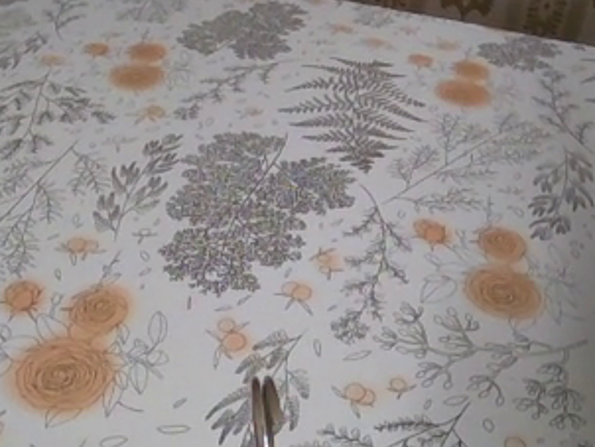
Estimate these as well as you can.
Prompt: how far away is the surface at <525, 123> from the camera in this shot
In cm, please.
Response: Roughly 54.3 cm.

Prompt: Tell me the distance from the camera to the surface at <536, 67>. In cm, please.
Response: It's about 61.6 cm away.

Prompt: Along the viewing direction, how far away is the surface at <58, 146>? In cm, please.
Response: Close to 47.3 cm.

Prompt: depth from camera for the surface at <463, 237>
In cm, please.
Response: 43.3 cm from the camera.

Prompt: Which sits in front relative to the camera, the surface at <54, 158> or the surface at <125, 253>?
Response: The surface at <125, 253> is the nearer one.

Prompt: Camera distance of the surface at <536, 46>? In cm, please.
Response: Roughly 64.8 cm from the viewpoint.

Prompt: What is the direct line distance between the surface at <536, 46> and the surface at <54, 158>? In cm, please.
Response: I get 40.7 cm.

